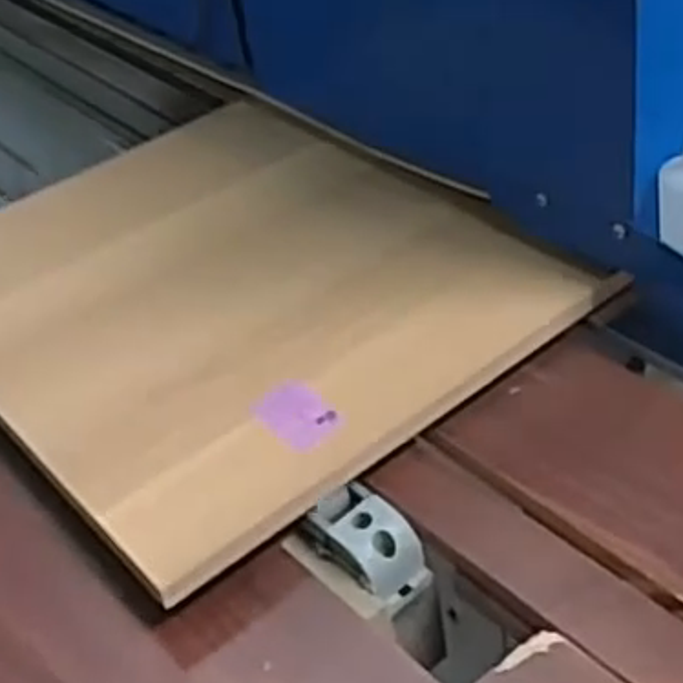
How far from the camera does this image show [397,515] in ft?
2.253

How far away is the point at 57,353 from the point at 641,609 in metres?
0.429

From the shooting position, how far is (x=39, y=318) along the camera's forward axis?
83.1 centimetres

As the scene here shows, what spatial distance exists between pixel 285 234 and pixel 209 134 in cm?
20.0

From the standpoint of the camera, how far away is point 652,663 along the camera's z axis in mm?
603

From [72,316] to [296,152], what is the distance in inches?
10.72

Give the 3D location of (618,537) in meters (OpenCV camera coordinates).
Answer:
(0.166, 0.117, 0.671)

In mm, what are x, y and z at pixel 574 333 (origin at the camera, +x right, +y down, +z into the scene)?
(170, -6, 811)

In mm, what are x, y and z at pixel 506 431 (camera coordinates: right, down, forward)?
(111, 60, 748)

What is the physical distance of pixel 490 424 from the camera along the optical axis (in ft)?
2.474

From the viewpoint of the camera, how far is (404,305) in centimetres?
81.0

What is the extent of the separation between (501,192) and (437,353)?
156 millimetres

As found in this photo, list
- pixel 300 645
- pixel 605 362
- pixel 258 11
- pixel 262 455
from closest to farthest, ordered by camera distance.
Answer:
pixel 300 645 → pixel 262 455 → pixel 605 362 → pixel 258 11

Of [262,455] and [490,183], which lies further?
[490,183]

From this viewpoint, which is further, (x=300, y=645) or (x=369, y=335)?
(x=369, y=335)

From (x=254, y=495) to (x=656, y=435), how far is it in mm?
262

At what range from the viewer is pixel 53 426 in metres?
0.742

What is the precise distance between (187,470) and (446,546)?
165mm

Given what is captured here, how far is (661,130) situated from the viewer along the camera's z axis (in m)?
0.703

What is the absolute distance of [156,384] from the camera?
2.515 ft

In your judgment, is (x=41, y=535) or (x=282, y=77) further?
(x=282, y=77)

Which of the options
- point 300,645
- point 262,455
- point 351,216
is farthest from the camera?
point 351,216

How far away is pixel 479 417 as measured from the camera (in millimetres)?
762
